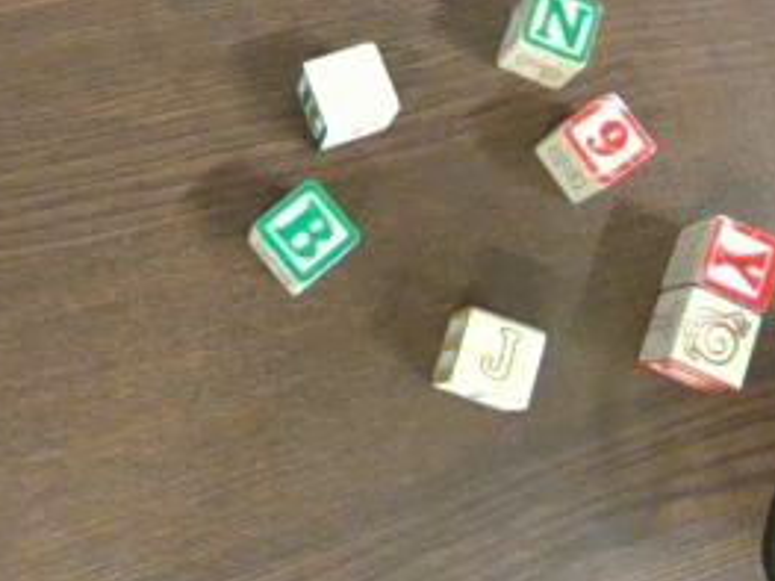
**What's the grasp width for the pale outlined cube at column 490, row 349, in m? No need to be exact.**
Looks like 0.04 meters.

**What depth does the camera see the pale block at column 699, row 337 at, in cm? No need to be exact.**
About 37 centimeters.

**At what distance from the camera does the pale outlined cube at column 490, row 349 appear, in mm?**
Somewhere near 358 millimeters.

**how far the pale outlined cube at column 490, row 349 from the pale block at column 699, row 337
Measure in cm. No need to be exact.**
roughly 8 centimeters

